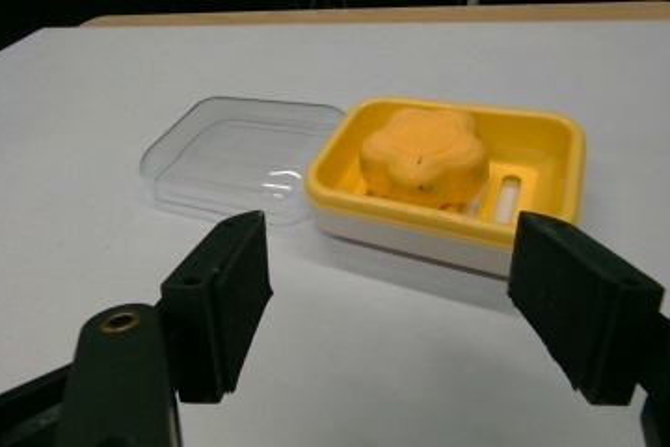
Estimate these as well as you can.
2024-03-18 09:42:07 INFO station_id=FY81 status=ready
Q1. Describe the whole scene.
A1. A yellow and white soap dish holding an orange flower-shaped piece sits on a white surface, with a clear plastic lid lying beside it. Two dark gripper fingers reach in from the lower left and lower right.

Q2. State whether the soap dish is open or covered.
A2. The soap dish is open.

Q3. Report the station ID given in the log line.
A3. The station ID is FY81.

Q4. Give me the width of the orange flower-shaped soap at (425, 153), please. No need to be exact. Write numbers in words.
A4. Six centimetres

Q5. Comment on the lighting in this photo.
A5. Rather dim, with soft shadows.

